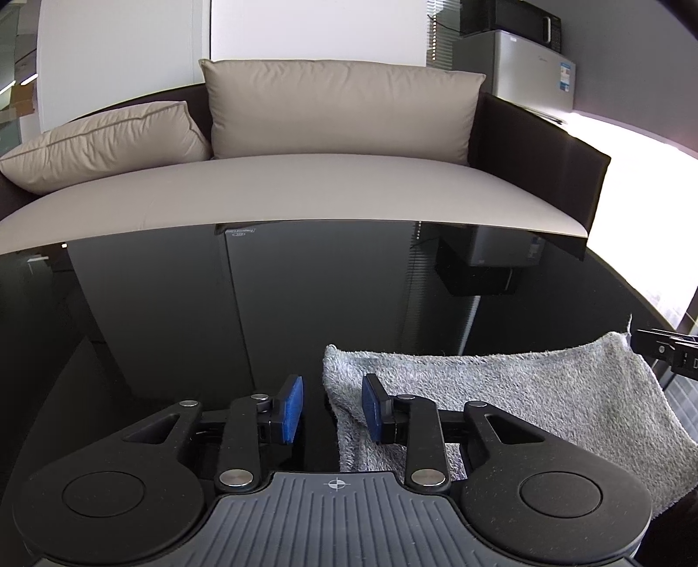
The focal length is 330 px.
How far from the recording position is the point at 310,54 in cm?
108.7

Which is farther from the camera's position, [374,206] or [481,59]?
[481,59]

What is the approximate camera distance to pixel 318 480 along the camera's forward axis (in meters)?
0.061

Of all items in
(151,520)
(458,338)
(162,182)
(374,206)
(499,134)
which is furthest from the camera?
(499,134)

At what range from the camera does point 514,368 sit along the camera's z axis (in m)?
0.174

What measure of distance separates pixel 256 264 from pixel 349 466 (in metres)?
0.195

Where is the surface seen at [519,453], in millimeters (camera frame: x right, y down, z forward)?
(44, 36, 62)

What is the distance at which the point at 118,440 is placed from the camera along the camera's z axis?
0.065 metres

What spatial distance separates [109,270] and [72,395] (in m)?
0.169

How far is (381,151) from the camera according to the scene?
106.5 cm

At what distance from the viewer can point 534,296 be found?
24.4 cm

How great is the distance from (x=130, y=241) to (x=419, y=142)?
1.038m

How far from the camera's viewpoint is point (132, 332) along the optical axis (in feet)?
0.682

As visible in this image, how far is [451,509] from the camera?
0.162 feet

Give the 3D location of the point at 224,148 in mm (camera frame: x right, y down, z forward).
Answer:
(-414, -584, 1079)

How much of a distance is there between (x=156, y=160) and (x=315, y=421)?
3.827ft

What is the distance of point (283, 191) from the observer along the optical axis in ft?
2.228

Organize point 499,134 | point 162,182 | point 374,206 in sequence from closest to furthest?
point 374,206 < point 162,182 < point 499,134

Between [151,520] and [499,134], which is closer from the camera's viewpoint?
[151,520]

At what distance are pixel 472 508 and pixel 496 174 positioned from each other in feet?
4.023

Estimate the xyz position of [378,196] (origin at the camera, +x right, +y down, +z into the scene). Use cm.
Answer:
(9.4, -22.8, 66.6)

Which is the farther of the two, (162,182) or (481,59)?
(481,59)

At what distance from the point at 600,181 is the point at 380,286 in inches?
30.98
